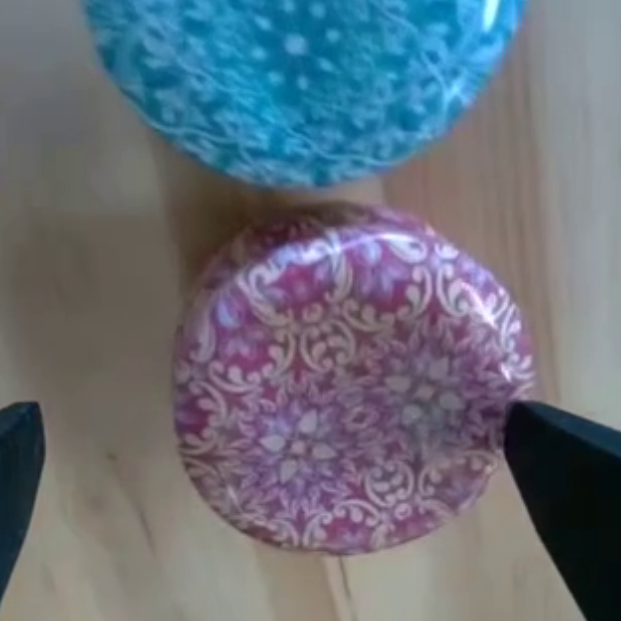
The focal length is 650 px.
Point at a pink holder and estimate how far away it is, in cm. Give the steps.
Pixel: (353, 379)
Edges: (271, 543), (417, 220)
Apparent size = √((417 − 271)² + (543 − 220)²) = 354 px
True size ≈ 6.3 cm
Distance = focal length × true size ÷ apparent size = 650 × 6.3 ÷ 354 = 11.6 cm
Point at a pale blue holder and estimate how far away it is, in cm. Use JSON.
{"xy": [299, 46], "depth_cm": 8.5}
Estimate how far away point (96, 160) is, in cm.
13.2
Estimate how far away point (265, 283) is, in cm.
10.3
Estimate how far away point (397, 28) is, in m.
0.085
